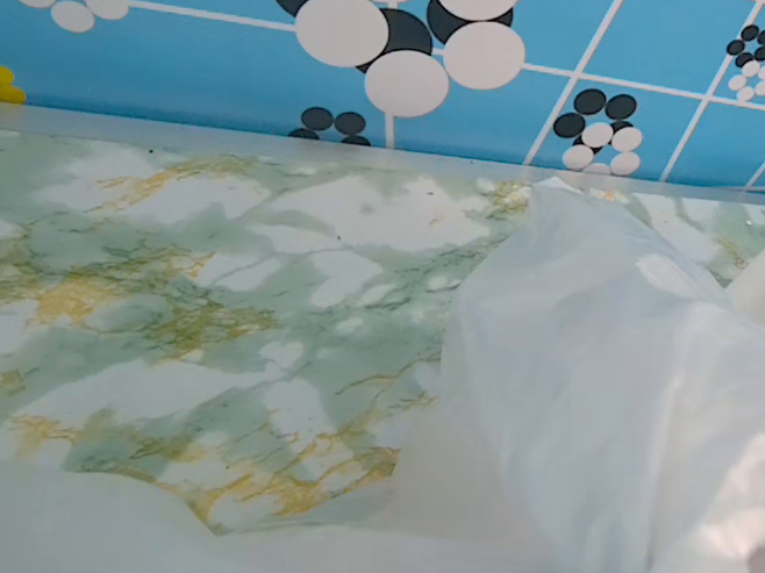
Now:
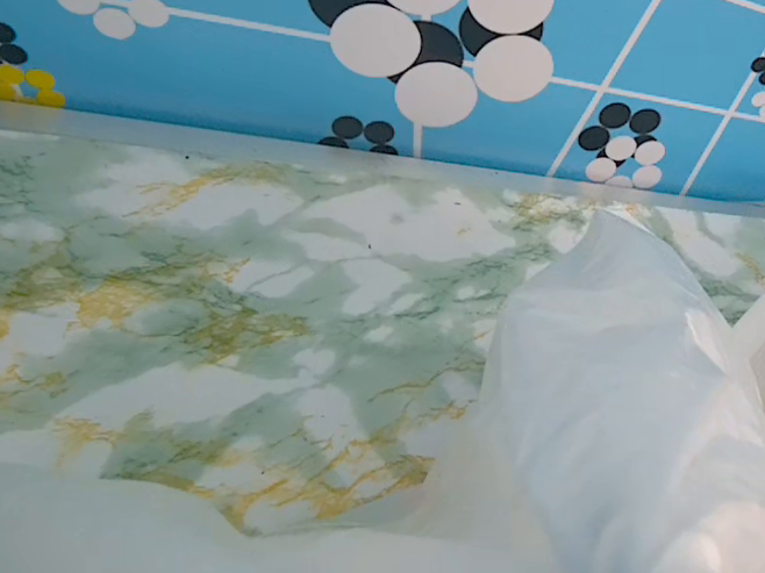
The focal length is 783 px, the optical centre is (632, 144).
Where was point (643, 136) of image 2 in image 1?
[619, 122]
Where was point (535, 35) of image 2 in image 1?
[505, 21]
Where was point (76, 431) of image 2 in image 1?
[34, 429]
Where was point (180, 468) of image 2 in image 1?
[142, 465]
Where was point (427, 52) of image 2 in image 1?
[395, 41]
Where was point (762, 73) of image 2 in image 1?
[738, 56]
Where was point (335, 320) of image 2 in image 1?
[303, 312]
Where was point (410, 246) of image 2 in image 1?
[381, 237]
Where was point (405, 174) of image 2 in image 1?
[376, 165]
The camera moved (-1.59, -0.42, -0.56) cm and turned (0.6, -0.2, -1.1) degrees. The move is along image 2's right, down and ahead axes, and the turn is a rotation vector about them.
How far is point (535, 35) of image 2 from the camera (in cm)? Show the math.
Same point in image 1: (505, 21)
Lens distortion: small
Without the rotation = (505, 21) rotated by (-0.6, 0.2, 1.1) degrees = (510, 27)
Shift in x = 510 - 535 = -25 px
Pixels from centre = 510 - 632 = -122 px
Depth = (focal length · move right - pixels from centre · move ahead) / shift = (783 · (-1.59) - (-122) · (-0.56)) / (-25) = (-1244.97 - 68.32) / (-25) = -1313.29 / (-25) = 52.5 cm
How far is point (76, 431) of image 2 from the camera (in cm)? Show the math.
Same point in image 1: (34, 429)
Lens distortion: small, but non-square pixels can throw off triangulation
Depth ≈ 36.1 cm
